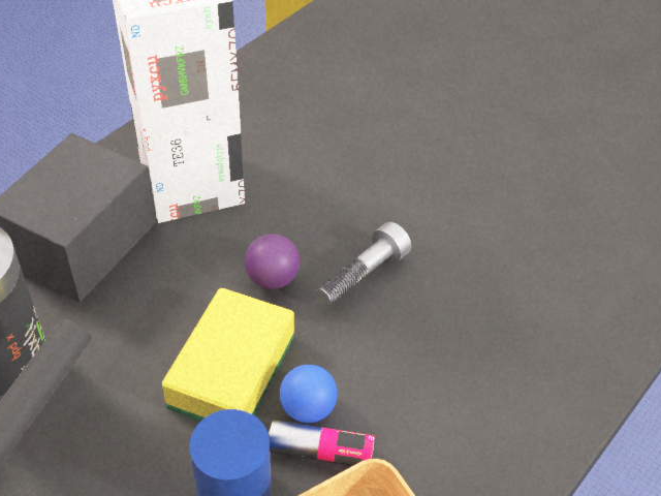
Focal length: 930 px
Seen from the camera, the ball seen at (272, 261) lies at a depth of 0.699 metres.
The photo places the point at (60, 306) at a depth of 0.713 metres.
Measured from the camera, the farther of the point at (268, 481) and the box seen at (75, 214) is the box seen at (75, 214).
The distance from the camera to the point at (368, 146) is 0.843 metres.
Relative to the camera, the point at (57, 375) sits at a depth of 0.537 metres.
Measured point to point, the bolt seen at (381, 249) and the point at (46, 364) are 0.290 metres apart.
